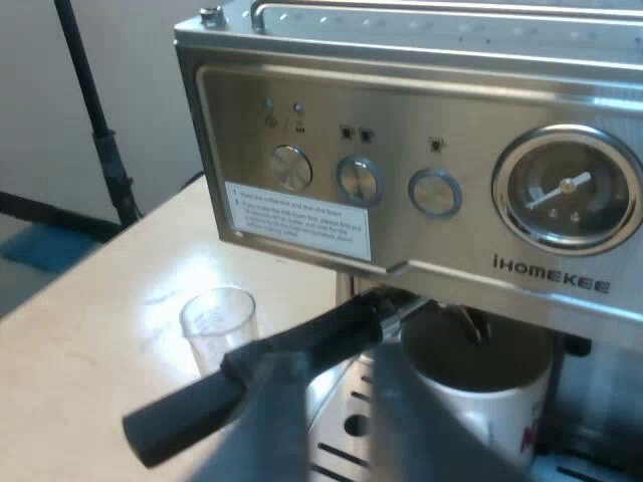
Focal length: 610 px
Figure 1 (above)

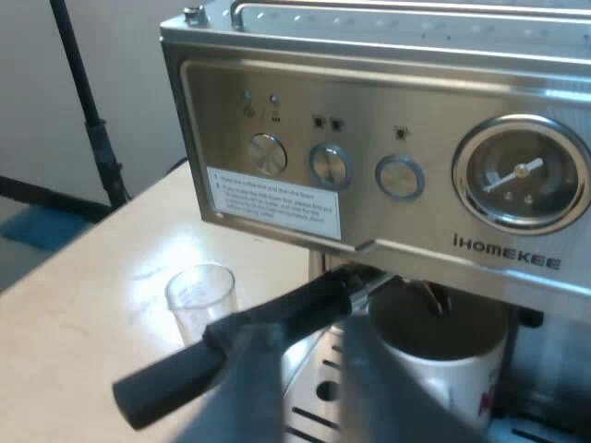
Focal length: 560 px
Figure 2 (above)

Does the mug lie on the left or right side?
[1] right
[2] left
[1] right

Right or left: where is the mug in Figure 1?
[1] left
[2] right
[2] right

